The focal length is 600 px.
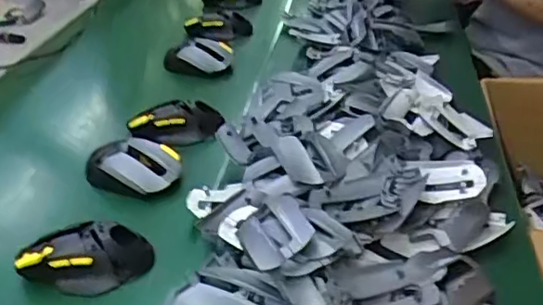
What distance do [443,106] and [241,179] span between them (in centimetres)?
25.0

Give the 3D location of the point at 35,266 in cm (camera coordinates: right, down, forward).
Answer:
(-19.9, 9.6, 50.1)

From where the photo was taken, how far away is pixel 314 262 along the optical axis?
17.69 inches

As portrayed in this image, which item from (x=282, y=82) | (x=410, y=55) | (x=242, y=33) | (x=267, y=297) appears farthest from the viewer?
(x=242, y=33)

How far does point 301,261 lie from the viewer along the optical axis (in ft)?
1.49

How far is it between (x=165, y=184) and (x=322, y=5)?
1.877 feet

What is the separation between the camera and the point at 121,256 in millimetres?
512

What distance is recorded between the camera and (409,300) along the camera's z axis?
0.43 m

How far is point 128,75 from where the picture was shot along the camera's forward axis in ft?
4.46

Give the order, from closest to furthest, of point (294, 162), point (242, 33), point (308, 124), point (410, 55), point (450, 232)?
point (450, 232) < point (294, 162) < point (308, 124) < point (410, 55) < point (242, 33)

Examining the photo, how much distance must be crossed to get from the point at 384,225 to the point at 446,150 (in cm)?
16.3

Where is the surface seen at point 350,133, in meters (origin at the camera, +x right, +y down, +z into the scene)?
(0.083, -0.021, 0.627)

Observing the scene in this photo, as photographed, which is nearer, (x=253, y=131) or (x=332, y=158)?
(x=332, y=158)

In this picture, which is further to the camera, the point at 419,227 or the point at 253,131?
the point at 253,131

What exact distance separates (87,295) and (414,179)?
0.30m

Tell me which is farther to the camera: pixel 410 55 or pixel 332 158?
pixel 410 55

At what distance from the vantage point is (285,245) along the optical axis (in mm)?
457

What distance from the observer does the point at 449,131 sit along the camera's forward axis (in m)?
0.66

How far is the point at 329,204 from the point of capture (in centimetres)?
54.5

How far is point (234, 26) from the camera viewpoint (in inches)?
38.81

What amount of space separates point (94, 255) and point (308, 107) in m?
0.31

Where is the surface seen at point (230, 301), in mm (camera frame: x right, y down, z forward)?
(-30, 109, 435)

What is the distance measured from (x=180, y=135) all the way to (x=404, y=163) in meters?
0.27
